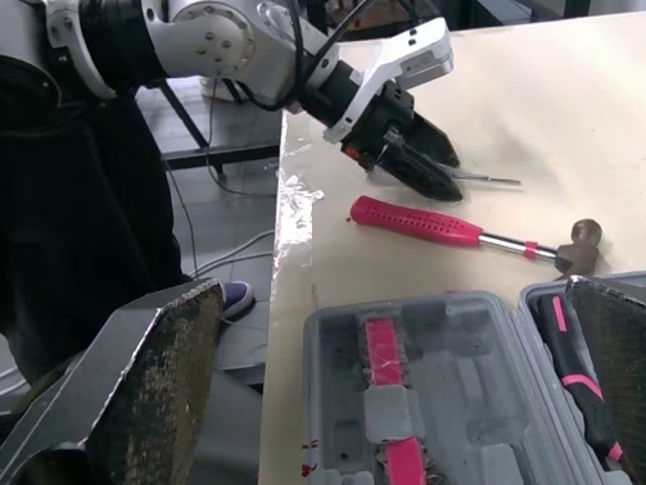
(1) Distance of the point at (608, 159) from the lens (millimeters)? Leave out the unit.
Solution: 418
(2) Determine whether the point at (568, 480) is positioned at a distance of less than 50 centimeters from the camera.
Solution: Yep
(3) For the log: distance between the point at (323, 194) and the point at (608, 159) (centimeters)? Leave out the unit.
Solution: 24
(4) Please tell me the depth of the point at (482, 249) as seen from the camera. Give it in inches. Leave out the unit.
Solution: 14
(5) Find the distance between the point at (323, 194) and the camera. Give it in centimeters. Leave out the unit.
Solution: 43
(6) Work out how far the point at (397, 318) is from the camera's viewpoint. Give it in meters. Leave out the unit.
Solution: 0.30
